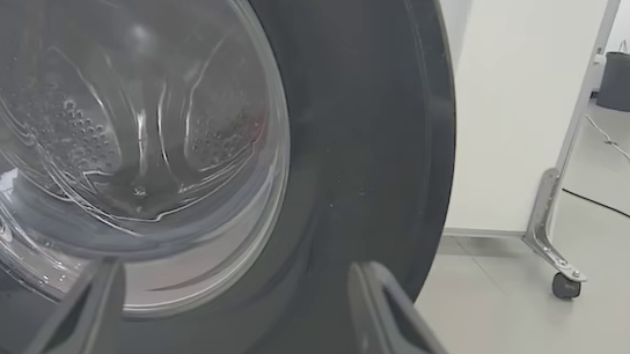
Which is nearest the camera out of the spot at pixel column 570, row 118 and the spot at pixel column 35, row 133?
The spot at pixel column 35, row 133

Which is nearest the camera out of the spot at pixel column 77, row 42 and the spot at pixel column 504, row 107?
The spot at pixel column 77, row 42

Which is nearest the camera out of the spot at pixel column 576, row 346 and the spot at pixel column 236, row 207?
The spot at pixel column 236, row 207

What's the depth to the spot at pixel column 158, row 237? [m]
Approximately 0.527 meters

